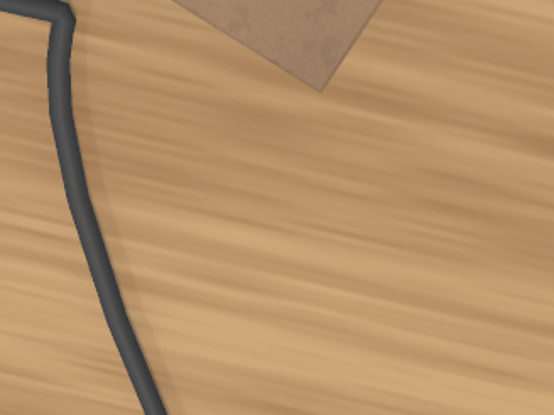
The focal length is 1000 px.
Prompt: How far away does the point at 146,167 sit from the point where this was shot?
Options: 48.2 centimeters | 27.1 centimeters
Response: 27.1 centimeters

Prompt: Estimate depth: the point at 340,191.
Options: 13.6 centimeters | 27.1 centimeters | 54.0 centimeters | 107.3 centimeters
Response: 27.1 centimeters

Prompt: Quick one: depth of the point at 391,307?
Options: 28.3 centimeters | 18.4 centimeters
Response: 28.3 centimeters

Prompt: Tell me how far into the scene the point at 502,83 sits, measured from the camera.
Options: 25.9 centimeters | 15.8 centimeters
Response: 25.9 centimeters

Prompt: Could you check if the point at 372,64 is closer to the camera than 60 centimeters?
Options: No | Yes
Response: Yes

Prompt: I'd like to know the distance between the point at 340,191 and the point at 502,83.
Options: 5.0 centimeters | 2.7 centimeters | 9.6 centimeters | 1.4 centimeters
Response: 5.0 centimeters

